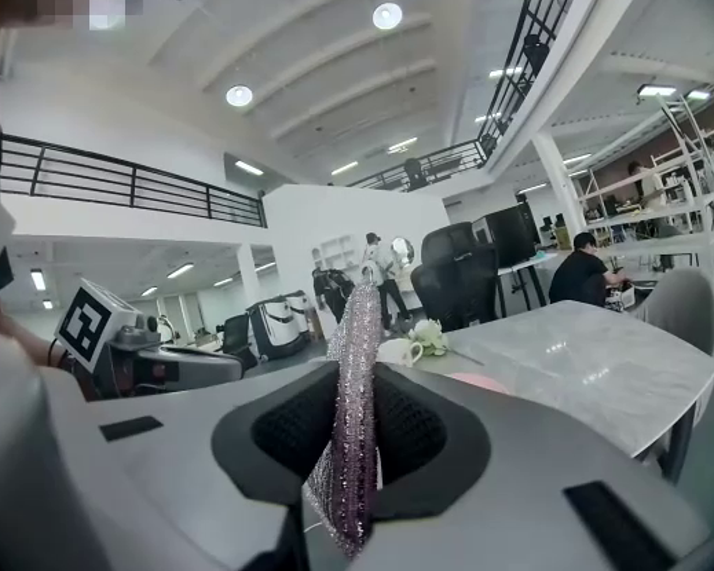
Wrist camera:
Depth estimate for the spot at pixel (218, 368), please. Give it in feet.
0.6 feet
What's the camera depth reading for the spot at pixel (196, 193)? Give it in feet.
9.9 feet
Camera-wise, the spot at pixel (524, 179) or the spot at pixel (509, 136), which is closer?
the spot at pixel (509, 136)
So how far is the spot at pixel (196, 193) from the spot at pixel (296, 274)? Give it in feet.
8.4 feet
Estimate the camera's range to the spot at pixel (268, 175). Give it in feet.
15.6 feet
